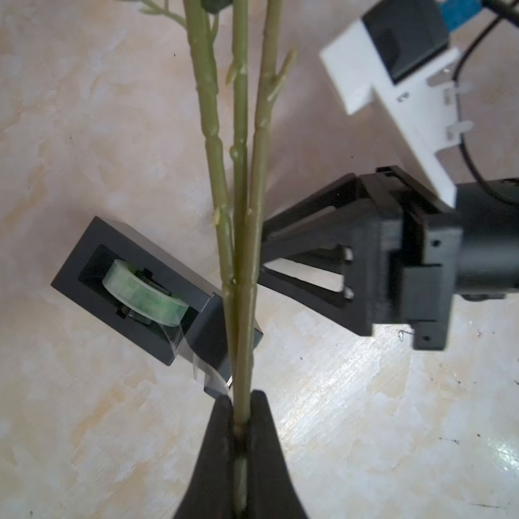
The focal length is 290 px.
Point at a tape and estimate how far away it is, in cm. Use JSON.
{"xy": [158, 307], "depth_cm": 15.0}
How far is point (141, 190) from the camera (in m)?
0.214
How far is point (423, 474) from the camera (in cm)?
22.6
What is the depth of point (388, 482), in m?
0.225
